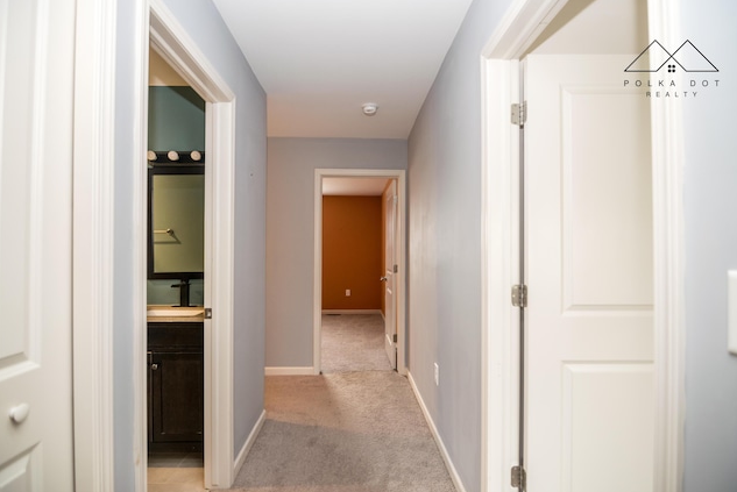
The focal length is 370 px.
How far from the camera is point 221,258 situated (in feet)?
6.25

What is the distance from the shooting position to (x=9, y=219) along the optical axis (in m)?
0.80

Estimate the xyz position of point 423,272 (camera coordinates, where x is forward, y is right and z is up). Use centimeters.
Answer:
(292, 44, -21)

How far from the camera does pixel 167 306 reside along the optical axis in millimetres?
2459

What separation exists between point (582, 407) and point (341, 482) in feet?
4.26

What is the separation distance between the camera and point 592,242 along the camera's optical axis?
138 centimetres

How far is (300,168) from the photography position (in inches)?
147

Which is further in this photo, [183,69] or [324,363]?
[324,363]

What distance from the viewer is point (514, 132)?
144 centimetres

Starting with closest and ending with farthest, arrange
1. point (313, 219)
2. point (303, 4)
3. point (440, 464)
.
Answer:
point (303, 4) → point (440, 464) → point (313, 219)

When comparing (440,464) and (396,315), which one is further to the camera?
(396,315)

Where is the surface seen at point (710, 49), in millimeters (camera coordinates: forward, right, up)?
(600, 565, 325)

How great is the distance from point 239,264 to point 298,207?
5.58 feet

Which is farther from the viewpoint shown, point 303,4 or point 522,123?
point 303,4

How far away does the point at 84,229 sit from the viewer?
0.89m

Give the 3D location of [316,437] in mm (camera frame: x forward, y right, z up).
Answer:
(2438, -347, -1279)

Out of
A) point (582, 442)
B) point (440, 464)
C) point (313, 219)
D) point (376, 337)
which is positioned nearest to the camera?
point (582, 442)

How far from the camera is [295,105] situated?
2923mm

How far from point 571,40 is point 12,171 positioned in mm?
1750

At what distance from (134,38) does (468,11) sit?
4.70 feet

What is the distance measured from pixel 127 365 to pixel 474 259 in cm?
134

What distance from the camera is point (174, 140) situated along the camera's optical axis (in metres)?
2.53

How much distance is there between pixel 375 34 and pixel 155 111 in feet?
5.31
